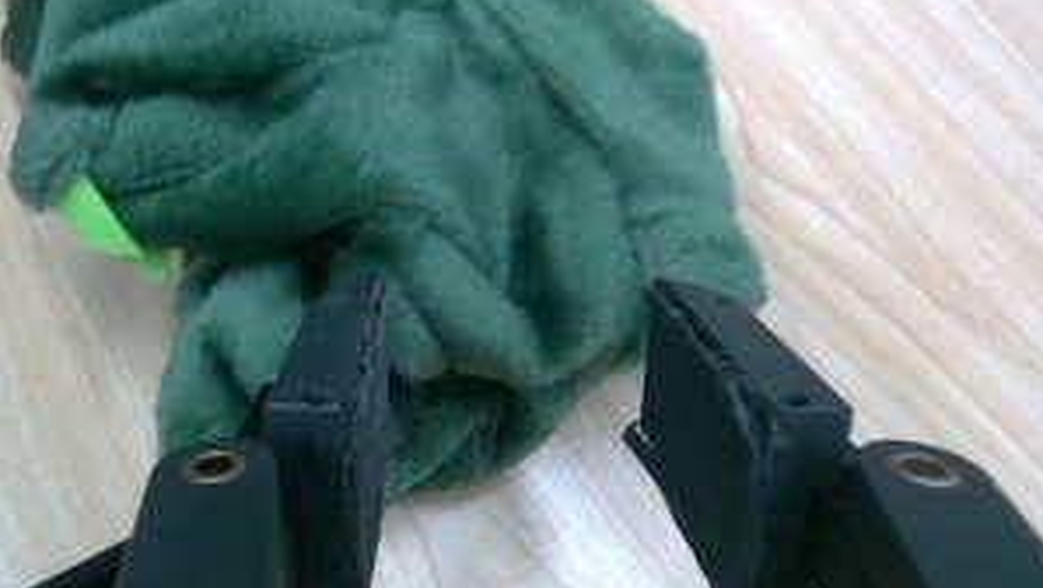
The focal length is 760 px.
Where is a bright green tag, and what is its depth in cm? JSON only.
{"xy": [99, 225], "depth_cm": 13.0}
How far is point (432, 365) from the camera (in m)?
0.122
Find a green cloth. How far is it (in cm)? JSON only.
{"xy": [414, 134], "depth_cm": 12.3}
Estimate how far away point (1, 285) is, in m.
0.165
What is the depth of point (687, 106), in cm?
15.0
